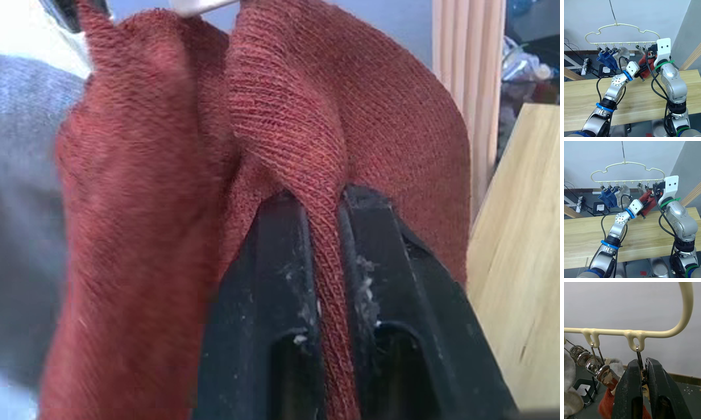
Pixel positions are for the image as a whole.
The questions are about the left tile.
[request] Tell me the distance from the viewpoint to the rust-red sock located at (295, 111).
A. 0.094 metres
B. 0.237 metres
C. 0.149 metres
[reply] A
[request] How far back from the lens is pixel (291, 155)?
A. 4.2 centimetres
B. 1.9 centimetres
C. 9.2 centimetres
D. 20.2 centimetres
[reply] C
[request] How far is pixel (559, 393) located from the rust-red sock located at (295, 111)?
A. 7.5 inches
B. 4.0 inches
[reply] A
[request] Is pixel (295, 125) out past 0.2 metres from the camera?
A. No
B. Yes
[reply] A
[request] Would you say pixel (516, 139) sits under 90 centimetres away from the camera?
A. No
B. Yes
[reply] B
